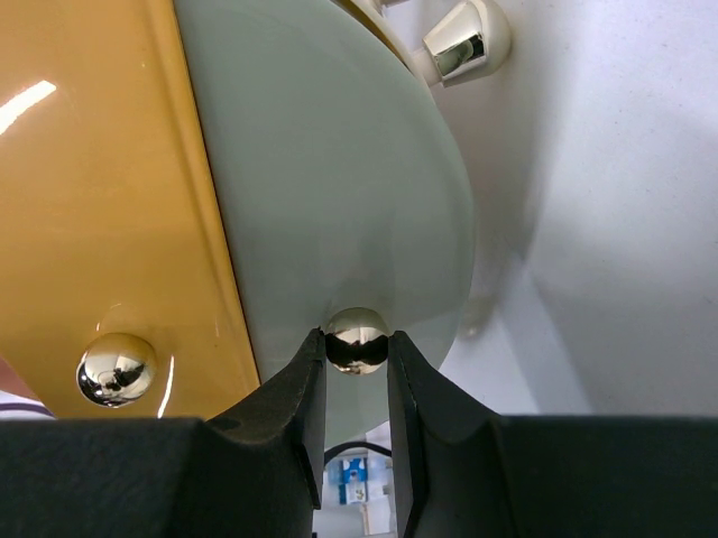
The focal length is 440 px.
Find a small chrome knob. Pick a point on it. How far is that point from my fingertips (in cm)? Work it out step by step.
Where the fingertips would meet: pixel (358, 338), depth ~ 14.9 cm
Small chrome knob: pixel (116, 370), depth ~ 13.0 cm
Ahead = object depth - fingertip depth = 13.0 - 14.9 = -1.9 cm
Right of the fingertips ~ -7.2 cm
Down from the fingertips ~ 0.7 cm
Distance = sqrt(ahead**2 + right**2 + down**2) = sqrt((-1.9)**2 + (-7.2)**2 + 0.7**2) = 7.5 cm
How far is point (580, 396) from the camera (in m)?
0.129
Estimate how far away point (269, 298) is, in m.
0.139
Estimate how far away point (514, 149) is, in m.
0.162
